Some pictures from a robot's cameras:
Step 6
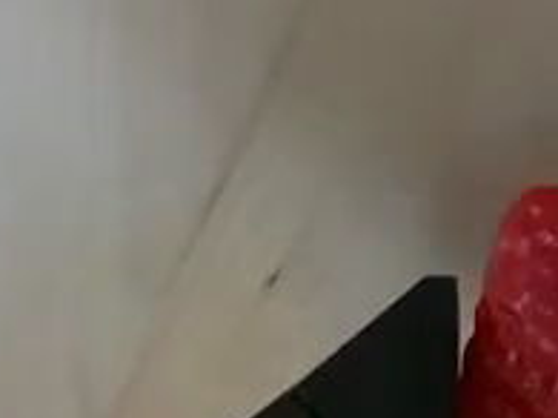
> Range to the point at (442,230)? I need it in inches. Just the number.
4.1
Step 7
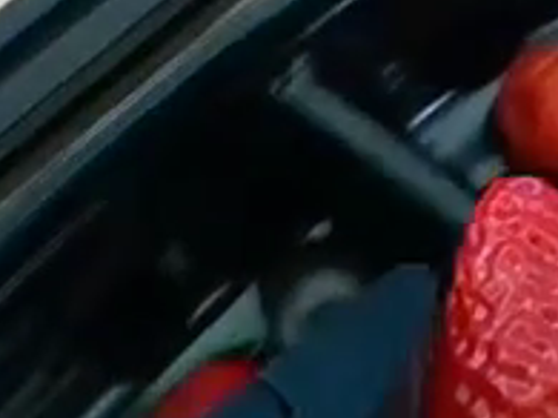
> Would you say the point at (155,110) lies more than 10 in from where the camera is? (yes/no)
No
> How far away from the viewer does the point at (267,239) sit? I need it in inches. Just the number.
6.4
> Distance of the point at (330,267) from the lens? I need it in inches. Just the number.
6.4
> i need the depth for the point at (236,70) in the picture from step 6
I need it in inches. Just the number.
3.8
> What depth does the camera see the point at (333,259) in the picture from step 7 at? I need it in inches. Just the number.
6.5
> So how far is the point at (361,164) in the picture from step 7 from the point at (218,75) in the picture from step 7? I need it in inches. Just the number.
1.0
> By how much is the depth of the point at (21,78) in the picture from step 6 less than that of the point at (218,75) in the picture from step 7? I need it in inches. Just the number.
1.6
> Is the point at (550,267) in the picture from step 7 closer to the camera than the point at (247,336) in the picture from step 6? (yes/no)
Yes
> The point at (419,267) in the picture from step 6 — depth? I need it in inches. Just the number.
4.2
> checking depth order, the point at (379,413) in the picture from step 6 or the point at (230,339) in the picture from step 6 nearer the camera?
point at (379,413) in the picture from step 6
